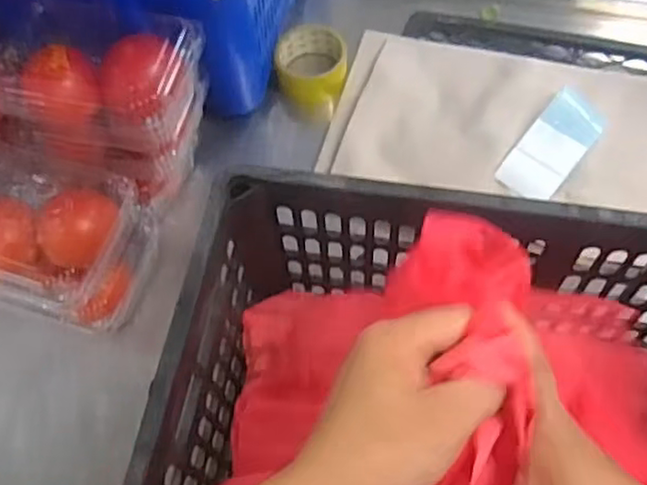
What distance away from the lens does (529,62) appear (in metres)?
0.788

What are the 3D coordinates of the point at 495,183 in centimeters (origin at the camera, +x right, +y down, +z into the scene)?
(18.2, -6.3, 68.4)

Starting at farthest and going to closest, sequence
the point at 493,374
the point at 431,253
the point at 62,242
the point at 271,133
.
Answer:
the point at 271,133
the point at 62,242
the point at 431,253
the point at 493,374

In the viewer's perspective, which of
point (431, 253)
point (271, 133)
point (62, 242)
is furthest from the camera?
point (271, 133)

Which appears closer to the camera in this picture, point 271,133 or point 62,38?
point 62,38

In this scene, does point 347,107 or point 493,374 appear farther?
point 347,107

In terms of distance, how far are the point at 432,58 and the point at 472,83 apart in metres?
0.062

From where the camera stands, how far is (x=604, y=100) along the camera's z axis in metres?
0.737

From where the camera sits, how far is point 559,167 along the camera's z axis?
681 millimetres

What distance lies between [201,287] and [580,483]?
0.257 metres

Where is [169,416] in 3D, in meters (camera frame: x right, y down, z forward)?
(-0.096, 0.108, 0.403)

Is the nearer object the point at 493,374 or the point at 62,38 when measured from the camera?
the point at 493,374

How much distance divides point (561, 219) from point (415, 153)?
0.946 ft

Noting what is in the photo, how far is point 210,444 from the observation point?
498 millimetres

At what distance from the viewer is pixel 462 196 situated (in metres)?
0.451

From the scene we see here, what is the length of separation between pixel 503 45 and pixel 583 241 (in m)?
0.430

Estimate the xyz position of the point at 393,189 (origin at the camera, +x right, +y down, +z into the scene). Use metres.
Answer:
(0.050, -0.038, 0.461)

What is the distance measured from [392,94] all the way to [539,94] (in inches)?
6.53

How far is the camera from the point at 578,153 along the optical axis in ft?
2.247

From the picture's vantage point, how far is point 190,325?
0.426m

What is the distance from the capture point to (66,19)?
62.3 cm

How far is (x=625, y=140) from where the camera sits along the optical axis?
714mm

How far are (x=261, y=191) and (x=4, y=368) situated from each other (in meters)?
0.367
